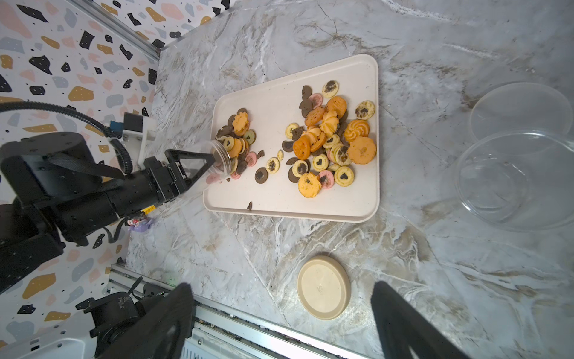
**Hey, how wide's the round beige lid?**
Approx. 8.4 cm.

**How far into the scene is the round beige lid, counting from the camera?**
Approx. 30.5 cm.

